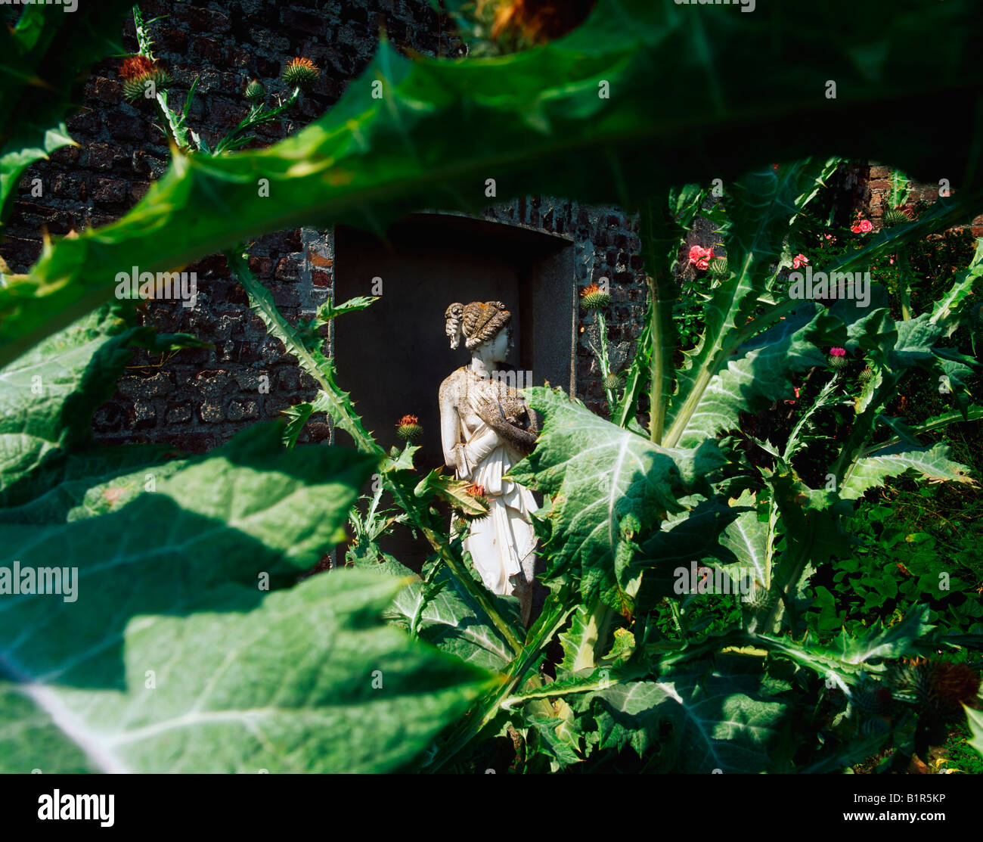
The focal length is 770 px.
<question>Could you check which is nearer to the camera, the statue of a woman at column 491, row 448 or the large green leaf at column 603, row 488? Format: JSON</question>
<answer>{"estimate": "large green leaf"}</answer>
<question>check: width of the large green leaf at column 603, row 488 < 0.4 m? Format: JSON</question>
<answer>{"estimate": true}</answer>
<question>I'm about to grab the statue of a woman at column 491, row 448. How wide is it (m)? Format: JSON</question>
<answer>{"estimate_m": 0.3}</answer>
